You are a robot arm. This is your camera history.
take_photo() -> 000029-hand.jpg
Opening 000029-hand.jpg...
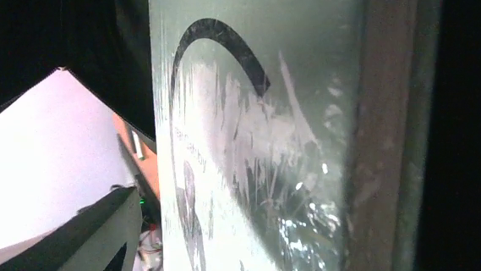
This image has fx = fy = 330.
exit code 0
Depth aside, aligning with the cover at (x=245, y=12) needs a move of 0 cm right and 5 cm up.
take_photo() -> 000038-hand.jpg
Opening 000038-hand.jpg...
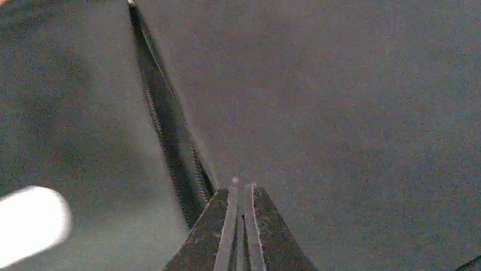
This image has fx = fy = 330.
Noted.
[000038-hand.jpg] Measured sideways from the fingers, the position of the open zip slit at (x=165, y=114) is 6 cm left.
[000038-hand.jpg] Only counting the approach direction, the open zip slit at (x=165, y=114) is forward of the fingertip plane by 14 cm.
